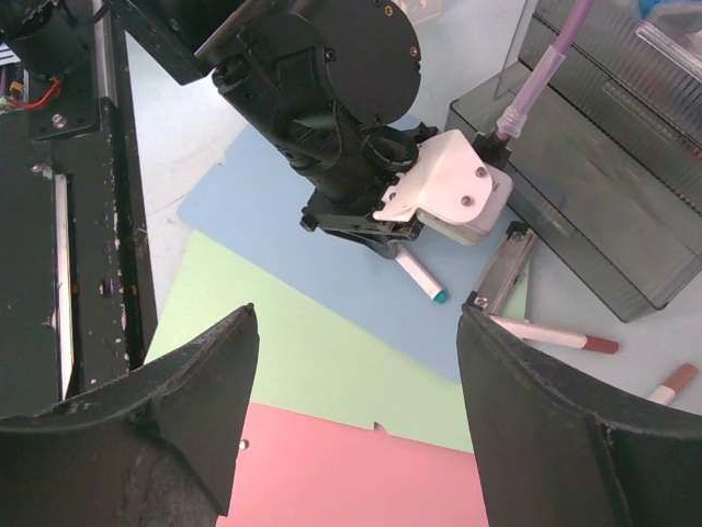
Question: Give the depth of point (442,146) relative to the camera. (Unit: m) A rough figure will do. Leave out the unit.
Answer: 0.27

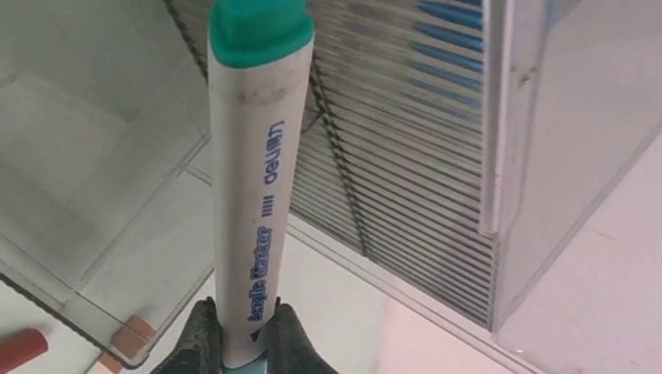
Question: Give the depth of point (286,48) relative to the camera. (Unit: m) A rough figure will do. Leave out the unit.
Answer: 0.07

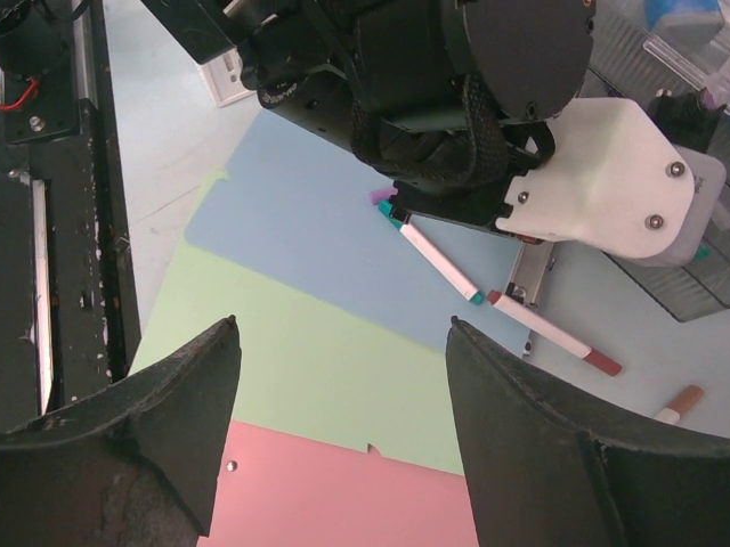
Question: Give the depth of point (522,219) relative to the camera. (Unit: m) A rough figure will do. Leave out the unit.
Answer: 0.21

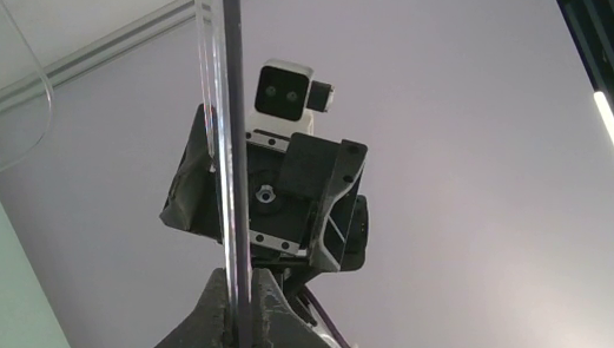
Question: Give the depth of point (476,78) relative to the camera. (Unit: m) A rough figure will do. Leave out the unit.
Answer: 0.84

